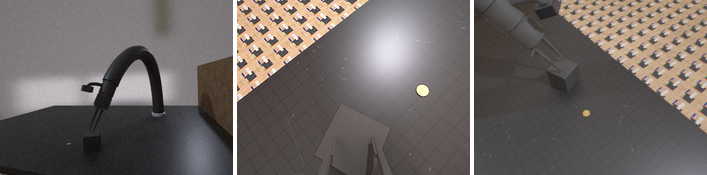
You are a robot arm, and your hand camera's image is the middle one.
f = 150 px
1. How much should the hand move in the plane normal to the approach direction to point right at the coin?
Right 106 millimetres; up 27 millimetres
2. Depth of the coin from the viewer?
224 millimetres
